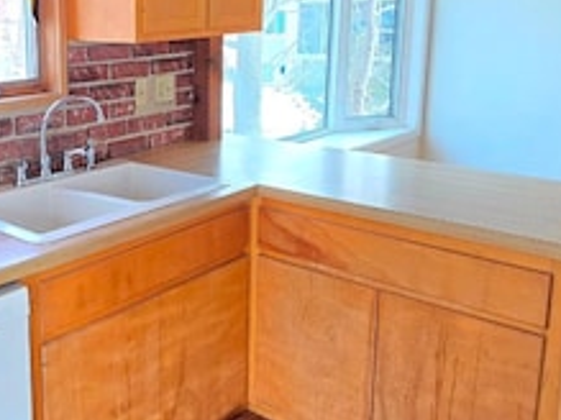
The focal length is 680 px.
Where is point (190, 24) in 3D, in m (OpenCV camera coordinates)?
(-0.31, -0.62, 2.24)

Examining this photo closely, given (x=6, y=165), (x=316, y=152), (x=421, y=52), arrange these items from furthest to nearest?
1. (x=421, y=52)
2. (x=316, y=152)
3. (x=6, y=165)

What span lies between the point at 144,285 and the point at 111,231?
21 cm

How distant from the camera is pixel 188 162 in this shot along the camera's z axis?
2400 mm

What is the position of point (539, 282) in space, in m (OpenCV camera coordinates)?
(0.56, 0.16, 1.85)

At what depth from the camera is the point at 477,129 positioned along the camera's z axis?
15.6ft

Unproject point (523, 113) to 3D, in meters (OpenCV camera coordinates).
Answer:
(1.37, -0.60, 4.63)

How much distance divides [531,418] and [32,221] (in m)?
1.42

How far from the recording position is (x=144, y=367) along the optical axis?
187 cm

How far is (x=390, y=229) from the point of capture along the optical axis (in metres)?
1.98

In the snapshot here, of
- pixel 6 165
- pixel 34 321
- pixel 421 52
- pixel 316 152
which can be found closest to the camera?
pixel 34 321

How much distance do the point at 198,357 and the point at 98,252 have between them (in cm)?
60

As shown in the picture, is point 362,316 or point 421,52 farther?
point 421,52

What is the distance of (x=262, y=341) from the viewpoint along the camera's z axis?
2.31 m

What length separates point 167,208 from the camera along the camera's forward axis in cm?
185

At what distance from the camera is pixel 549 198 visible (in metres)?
2.10

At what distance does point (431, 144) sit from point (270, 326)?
2.95 metres

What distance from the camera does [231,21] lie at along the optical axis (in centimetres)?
243

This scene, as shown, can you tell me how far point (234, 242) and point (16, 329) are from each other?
2.77 feet

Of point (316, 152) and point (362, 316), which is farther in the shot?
point (316, 152)

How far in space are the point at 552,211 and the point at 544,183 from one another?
0.28 meters

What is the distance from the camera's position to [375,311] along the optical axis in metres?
2.07

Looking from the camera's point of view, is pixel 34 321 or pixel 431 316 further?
pixel 431 316
